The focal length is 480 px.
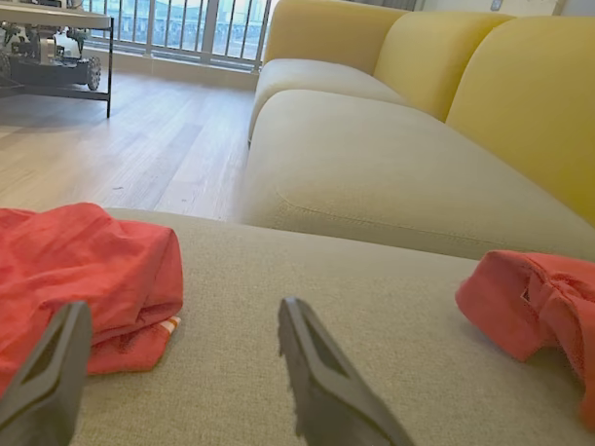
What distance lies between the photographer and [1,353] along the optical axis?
0.23m

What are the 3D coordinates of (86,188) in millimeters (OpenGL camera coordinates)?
(-637, 110, -1367)

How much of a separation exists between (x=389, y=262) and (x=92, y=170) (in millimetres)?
1265

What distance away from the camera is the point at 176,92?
9.161 feet

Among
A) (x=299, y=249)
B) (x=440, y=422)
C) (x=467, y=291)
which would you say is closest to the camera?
(x=440, y=422)

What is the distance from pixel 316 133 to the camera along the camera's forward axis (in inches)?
41.29

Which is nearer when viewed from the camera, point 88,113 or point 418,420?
point 418,420

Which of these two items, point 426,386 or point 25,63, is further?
point 25,63

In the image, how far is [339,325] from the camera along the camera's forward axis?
0.37 metres

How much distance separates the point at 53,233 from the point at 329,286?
232 mm

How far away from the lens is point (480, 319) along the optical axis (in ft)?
1.28

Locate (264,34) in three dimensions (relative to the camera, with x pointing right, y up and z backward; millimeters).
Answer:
(-229, 1277, -3306)

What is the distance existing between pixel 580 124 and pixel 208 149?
1.27 m

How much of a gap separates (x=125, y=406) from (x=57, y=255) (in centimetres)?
11.9

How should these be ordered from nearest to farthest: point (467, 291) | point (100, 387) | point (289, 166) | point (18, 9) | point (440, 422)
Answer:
1. point (100, 387)
2. point (440, 422)
3. point (467, 291)
4. point (289, 166)
5. point (18, 9)

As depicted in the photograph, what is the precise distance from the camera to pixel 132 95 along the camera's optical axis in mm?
2518

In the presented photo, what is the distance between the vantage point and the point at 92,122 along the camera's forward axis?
6.460ft

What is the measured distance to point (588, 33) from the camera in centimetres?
111.1

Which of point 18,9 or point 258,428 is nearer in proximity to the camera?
point 258,428

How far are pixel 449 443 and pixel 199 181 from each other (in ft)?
4.57

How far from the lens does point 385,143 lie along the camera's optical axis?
42.43 inches

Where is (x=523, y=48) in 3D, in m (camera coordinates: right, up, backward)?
(0.521, 0.414, -1.285)

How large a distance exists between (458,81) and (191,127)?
1.11m
